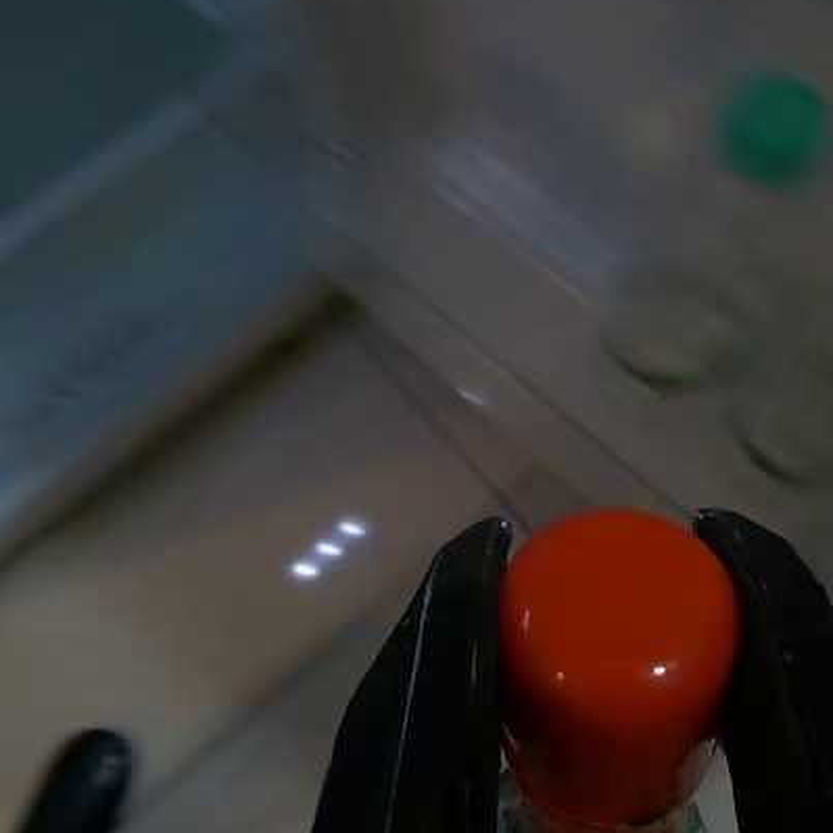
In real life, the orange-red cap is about 3.3 centimetres long.
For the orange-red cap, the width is 2.1 centimetres.
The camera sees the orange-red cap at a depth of 8.3 centimetres.
